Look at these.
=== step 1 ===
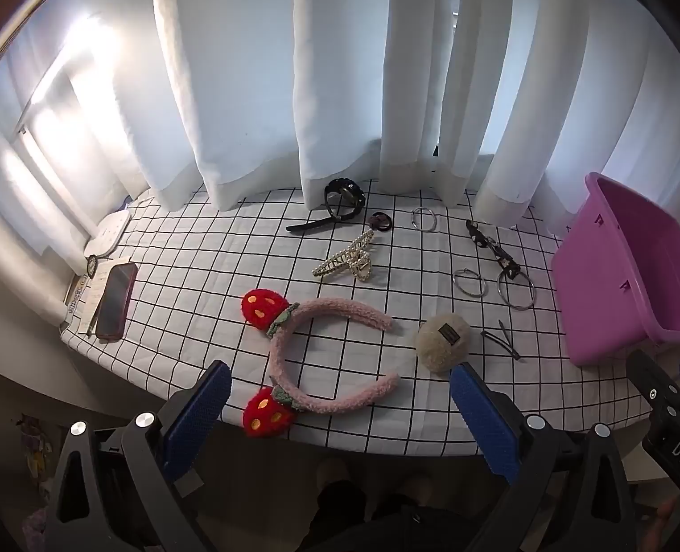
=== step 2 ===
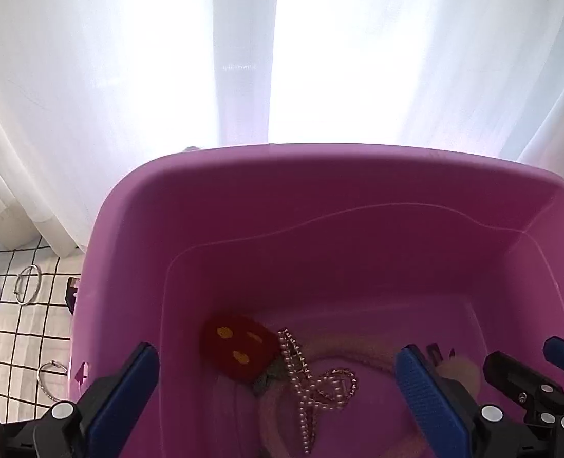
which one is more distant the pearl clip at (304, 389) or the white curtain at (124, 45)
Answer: The pearl clip.
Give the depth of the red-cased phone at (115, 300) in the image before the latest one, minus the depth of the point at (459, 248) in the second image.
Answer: 14.6 cm.
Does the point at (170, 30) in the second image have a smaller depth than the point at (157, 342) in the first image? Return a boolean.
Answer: True
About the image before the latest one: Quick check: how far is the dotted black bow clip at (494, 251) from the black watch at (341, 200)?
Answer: 27.2 cm.
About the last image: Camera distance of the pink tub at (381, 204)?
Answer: 19.5 cm.
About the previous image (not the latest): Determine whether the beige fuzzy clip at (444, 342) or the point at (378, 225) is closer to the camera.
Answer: The beige fuzzy clip at (444, 342).
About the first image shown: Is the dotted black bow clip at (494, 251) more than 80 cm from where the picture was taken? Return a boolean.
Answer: False
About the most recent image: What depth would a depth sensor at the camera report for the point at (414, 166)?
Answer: 17.3 cm.
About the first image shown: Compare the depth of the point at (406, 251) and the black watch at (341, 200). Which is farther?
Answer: The black watch at (341, 200).
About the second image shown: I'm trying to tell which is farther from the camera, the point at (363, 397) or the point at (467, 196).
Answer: The point at (363, 397).
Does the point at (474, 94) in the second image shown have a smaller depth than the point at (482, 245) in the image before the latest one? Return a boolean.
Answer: True
